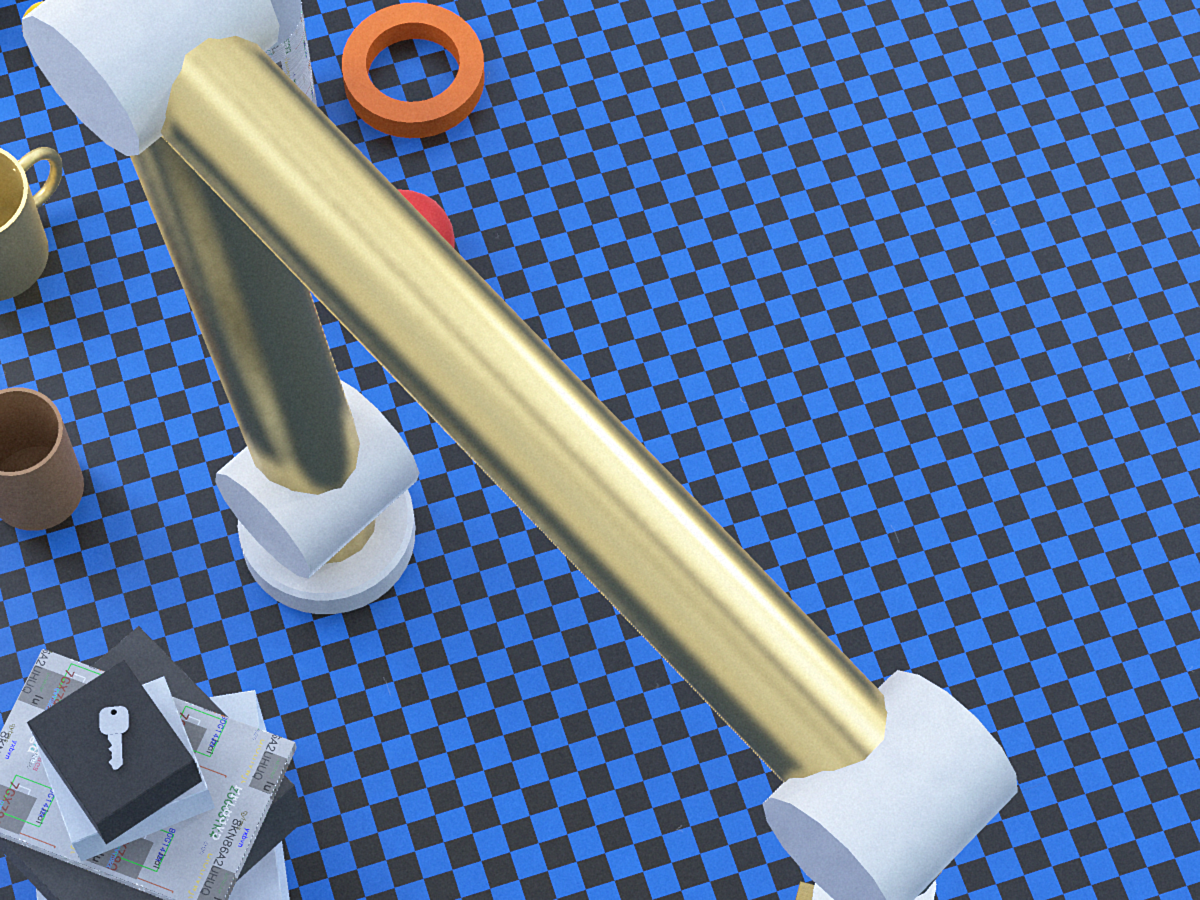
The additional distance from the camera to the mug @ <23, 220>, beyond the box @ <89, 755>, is 1.2 ft.
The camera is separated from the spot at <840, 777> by 5.3 ft.
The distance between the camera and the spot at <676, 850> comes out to 6.7 ft.
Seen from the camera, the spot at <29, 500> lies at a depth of 6.9 ft.
